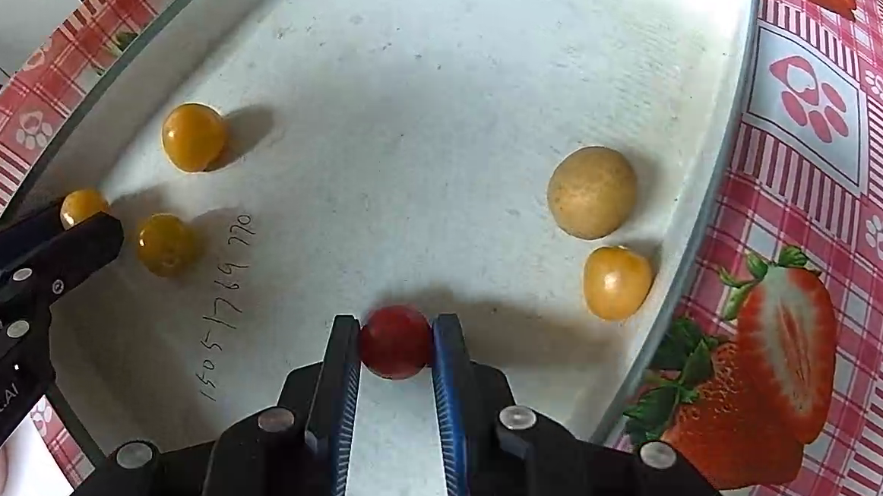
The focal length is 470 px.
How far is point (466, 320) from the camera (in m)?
0.130
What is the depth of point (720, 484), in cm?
9.5
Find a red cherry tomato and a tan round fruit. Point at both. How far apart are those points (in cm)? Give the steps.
Red cherry tomato: pixel (395, 342), depth ≈ 11.5 cm
Tan round fruit: pixel (593, 193), depth ≈ 11.6 cm
Offset across the image ≈ 6.5 cm
Depth offset = 11.6 - 11.5 = 0.1 cm
Distance = √(offset across the image² + depth offset²) = √(6.5² + 0.1²) = 6.5 cm
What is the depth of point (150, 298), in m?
0.151
